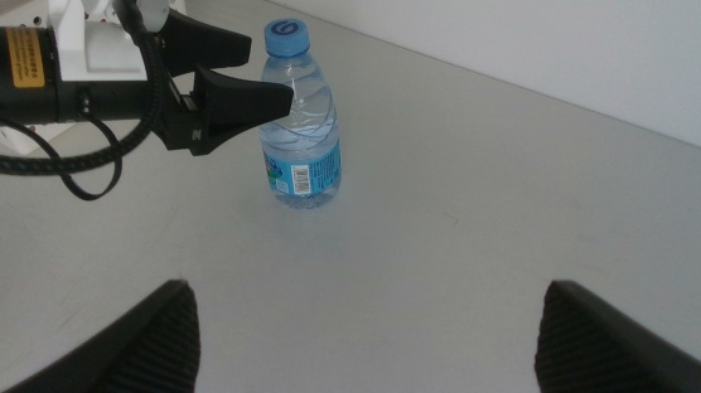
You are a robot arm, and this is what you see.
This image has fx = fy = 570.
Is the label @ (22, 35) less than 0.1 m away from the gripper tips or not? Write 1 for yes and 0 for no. 0
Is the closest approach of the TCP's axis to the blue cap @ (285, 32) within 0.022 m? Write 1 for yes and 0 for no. 0
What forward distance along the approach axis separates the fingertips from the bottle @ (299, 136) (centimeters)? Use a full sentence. The fingertips would come level with the bottle @ (299, 136) after a forward move of 32.0 cm.
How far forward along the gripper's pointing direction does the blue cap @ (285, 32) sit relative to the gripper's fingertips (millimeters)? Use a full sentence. Along the tool axis, the blue cap @ (285, 32) sits beyond the tool tip by 303 mm.
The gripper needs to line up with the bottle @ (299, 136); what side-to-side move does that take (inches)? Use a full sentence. Measured sideways from the fingers, the position of the bottle @ (299, 136) is 1.5 in left.
